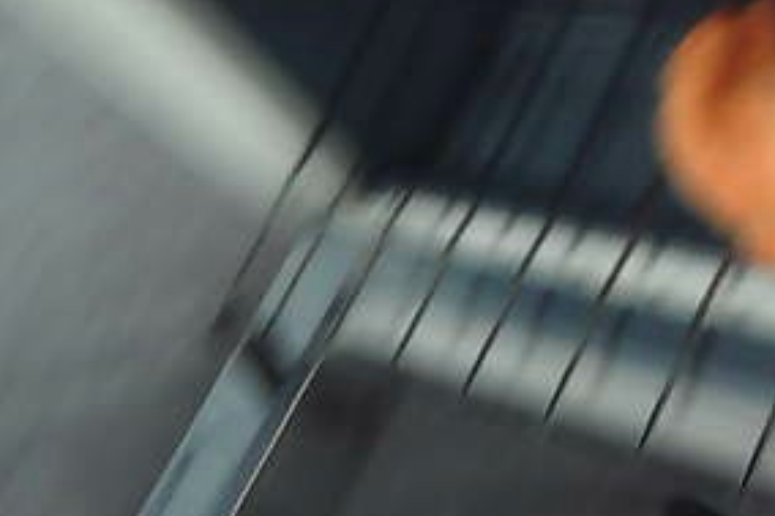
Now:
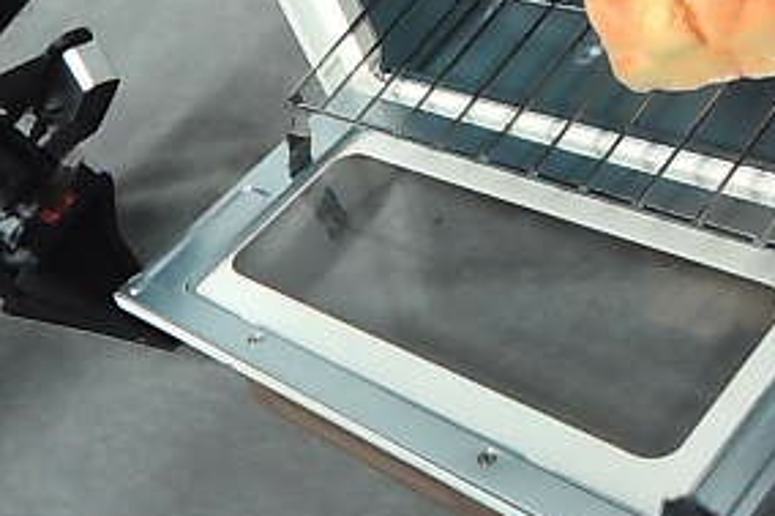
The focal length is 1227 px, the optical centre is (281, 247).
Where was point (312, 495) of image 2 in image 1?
out of view
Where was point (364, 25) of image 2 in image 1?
[332, 136]
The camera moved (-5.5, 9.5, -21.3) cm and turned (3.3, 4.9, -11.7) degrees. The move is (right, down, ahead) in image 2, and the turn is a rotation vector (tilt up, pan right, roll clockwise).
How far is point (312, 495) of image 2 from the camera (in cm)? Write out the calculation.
Same point in image 1: out of view, so can't triangulate
Depth ≈ 51.3 cm
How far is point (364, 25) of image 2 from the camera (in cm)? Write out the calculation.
Same point in image 1: (332, 136)
Lens distortion: small
With the camera's turn undone = (332, 136) rotated by (-3.3, -4.9, 11.7) degrees = (242, 208)
Shift in y = 208 - 25 = 183 px
Pixels from centre = 208 - 247 = -39 px
Depth = (focal length × move down - pixels from centre × move ahead) / shift = (1227 × 9.5 - (-39) × (-21.3)) / 183 = (11656.5 - 830.7) / 183 = 10825.8 / 183 = 59.2 cm
